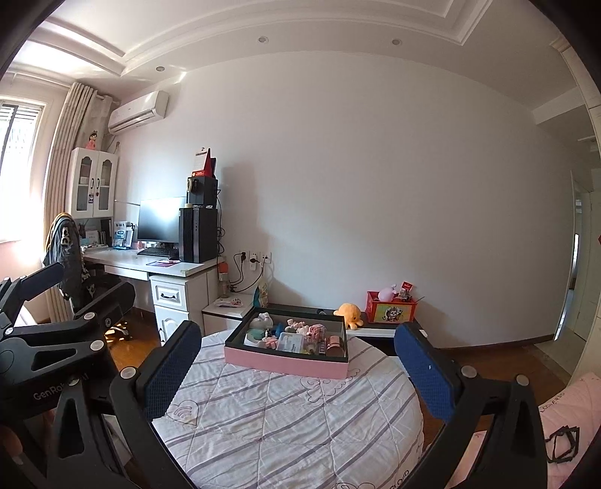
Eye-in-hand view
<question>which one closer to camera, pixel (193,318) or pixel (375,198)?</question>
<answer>Pixel (193,318).</answer>
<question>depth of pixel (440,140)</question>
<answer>Close to 1.43 m.</answer>
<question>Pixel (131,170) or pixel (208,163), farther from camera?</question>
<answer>Pixel (131,170) is further.</answer>
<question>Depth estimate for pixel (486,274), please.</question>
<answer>Estimated at 1.49 m.</answer>
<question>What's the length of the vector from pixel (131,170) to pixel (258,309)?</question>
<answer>Roughly 2.23 m.</answer>
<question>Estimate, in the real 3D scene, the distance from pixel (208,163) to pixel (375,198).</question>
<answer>1.23 m</answer>
